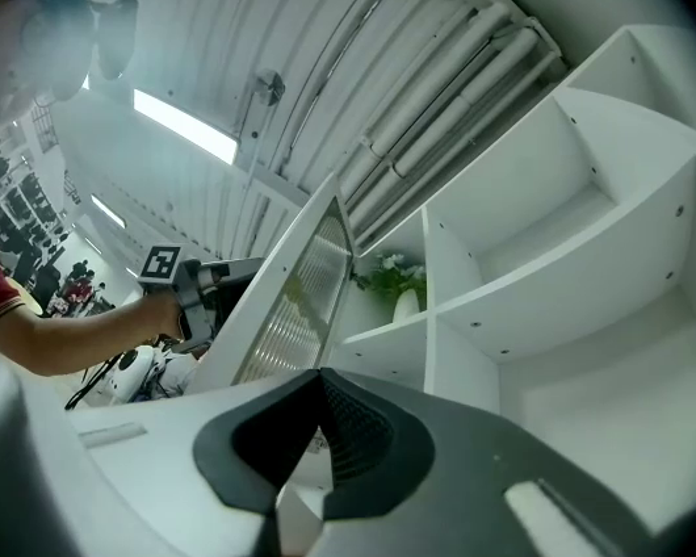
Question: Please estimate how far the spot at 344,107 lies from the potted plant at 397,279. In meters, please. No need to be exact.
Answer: 1.23 m

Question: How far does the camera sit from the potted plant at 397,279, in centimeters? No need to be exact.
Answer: 57 cm

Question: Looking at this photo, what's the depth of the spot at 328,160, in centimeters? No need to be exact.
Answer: 137 cm

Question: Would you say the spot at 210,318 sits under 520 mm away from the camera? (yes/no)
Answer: yes

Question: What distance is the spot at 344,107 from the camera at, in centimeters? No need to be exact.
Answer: 106 cm

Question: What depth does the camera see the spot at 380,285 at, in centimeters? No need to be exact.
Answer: 61 cm

